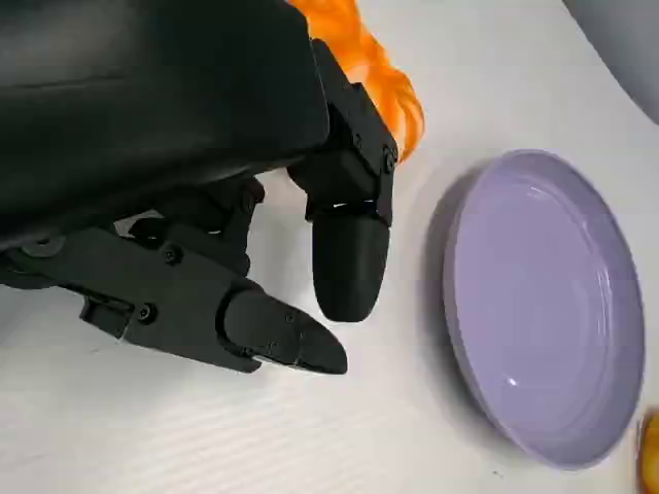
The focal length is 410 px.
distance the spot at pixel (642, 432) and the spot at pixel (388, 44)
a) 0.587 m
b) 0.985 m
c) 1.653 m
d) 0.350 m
d

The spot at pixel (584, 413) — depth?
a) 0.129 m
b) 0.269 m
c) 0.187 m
b

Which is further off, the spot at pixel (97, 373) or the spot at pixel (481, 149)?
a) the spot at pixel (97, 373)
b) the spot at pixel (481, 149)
b

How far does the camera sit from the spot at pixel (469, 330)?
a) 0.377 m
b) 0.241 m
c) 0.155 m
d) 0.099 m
b

